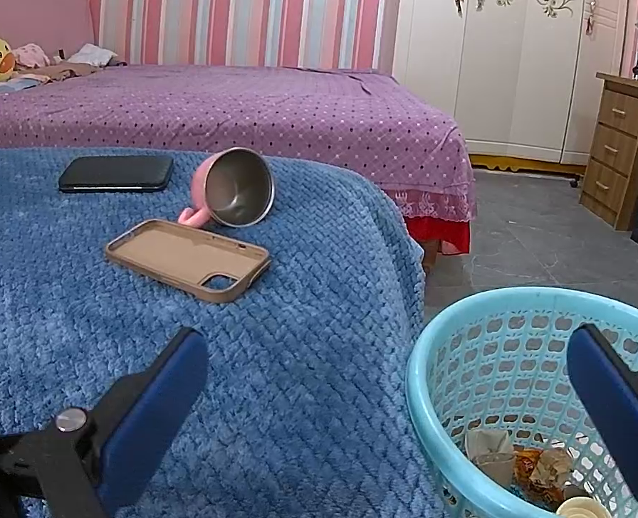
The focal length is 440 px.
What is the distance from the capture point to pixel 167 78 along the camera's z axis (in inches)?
70.75

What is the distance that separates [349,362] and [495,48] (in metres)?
2.529

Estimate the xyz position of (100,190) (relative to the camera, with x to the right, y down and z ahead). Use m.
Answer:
(-0.274, -0.075, 0.493)

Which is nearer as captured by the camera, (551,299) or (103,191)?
(551,299)

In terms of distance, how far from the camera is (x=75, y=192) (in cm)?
49.0

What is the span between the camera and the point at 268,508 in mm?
181

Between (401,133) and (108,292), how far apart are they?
0.936 m

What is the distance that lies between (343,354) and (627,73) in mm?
3031

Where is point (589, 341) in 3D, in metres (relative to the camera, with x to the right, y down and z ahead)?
(0.063, 0.022, 0.089)

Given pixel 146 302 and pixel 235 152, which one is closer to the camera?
pixel 146 302

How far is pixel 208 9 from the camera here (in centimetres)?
264.8

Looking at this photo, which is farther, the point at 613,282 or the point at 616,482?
the point at 613,282

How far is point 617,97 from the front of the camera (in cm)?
168.3

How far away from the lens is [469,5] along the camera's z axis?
2091 mm

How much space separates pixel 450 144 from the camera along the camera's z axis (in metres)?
1.103

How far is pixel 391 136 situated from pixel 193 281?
2.889ft

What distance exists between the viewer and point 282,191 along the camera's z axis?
50.7 cm

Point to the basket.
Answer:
[441,416]
